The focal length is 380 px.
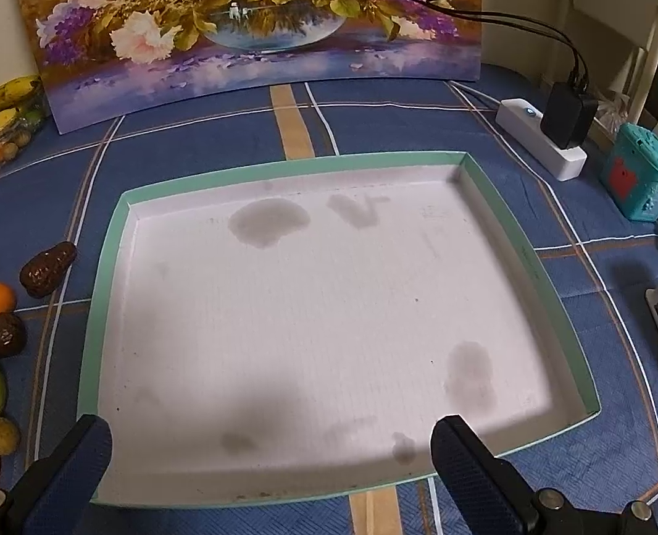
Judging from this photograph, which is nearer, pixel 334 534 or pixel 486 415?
pixel 334 534

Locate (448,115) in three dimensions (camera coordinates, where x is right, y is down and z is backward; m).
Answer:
(0.144, -0.178, -0.404)

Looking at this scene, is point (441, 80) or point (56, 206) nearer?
point (56, 206)

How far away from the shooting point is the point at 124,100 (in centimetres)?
40.1

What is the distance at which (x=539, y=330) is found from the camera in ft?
0.76

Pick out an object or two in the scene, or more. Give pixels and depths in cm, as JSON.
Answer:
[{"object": "white stained floor", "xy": [270, 317], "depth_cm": 23.2}]

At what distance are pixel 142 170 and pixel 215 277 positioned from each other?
0.16 meters

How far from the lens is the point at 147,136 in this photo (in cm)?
36.8

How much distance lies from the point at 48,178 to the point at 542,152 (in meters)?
0.55

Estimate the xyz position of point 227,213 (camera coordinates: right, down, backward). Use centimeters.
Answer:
(-7.9, -4.4, -29.0)

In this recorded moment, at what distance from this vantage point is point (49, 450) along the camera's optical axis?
0.548ft

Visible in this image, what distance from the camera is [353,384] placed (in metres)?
0.21

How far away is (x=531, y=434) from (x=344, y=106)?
35.9 cm

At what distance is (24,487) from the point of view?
5.1 centimetres

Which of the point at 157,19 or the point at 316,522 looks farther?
the point at 157,19

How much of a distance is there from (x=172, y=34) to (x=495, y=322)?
45.0cm

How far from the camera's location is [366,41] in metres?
0.42

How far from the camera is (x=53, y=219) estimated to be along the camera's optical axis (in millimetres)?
291
